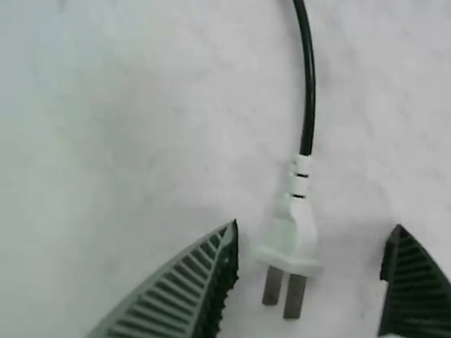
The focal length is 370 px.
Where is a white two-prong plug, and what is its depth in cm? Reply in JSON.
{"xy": [288, 248], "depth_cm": 13.6}
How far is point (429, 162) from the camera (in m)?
0.12
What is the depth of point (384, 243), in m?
0.13
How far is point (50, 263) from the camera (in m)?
0.18
